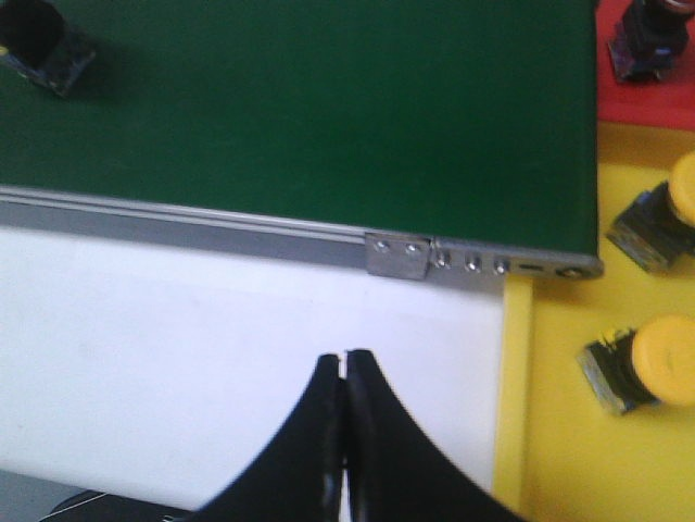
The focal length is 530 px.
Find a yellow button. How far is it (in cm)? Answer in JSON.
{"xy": [665, 343], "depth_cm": 23.0}
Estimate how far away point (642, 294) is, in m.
0.311
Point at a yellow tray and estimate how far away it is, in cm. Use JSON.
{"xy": [576, 462], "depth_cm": 28.7}
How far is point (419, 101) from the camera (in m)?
0.280
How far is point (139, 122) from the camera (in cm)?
28.5
